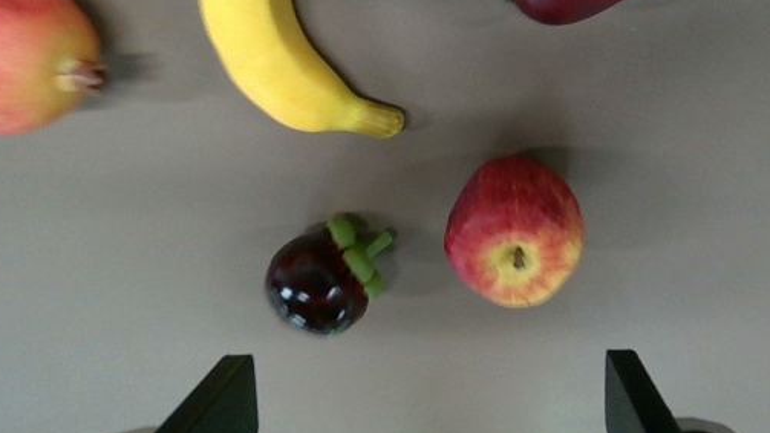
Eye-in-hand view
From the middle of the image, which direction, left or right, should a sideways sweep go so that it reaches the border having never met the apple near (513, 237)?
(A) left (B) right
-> A
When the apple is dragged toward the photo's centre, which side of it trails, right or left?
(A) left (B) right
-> B
